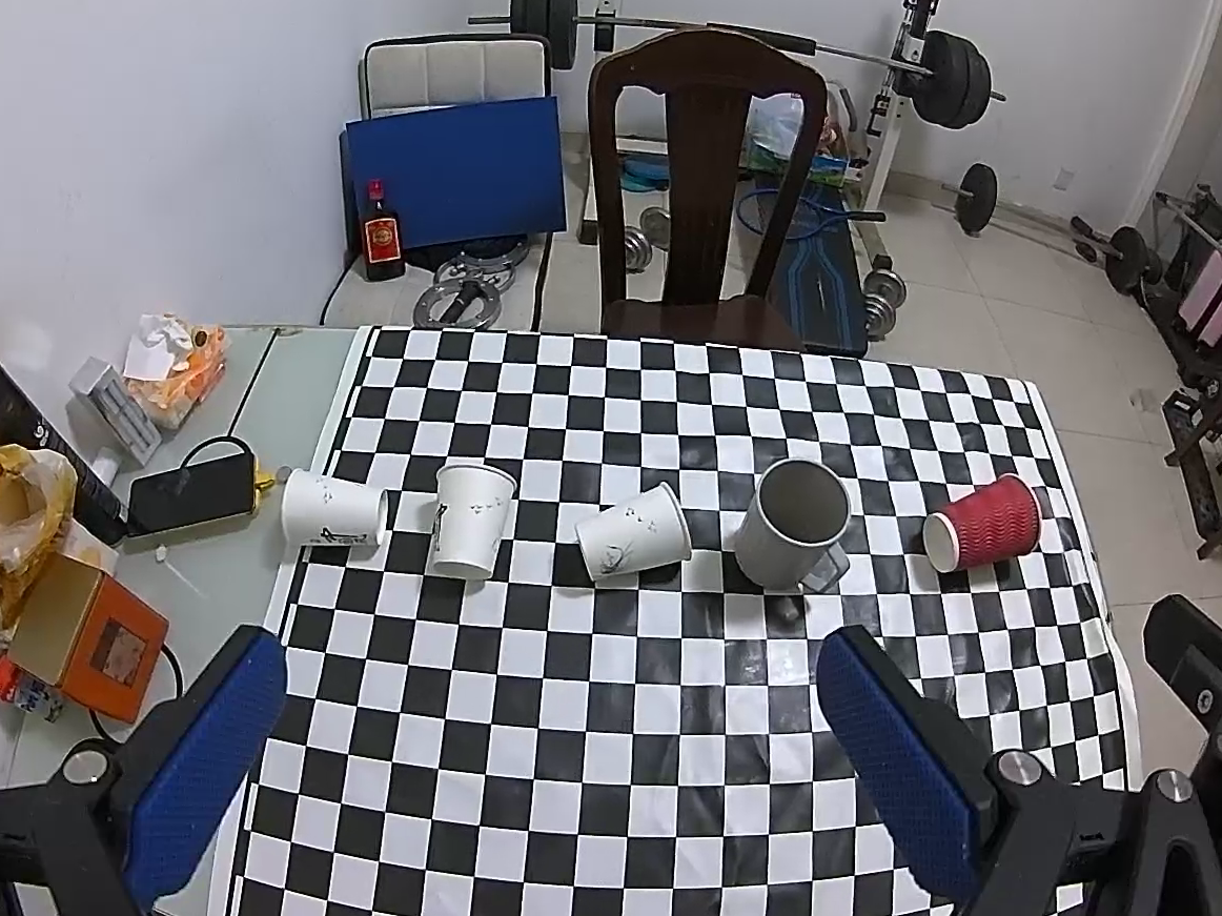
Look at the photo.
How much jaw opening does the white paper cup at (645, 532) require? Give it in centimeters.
I'd say 5.8 cm.
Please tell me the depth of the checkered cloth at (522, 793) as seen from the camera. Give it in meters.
0.451 m, roughly.
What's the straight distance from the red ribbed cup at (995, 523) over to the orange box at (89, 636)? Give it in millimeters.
approx 808 mm
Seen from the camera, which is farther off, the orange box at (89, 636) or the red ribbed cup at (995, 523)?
The red ribbed cup is further.
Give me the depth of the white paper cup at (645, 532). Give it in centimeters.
Roughly 52.0 cm from the viewpoint.
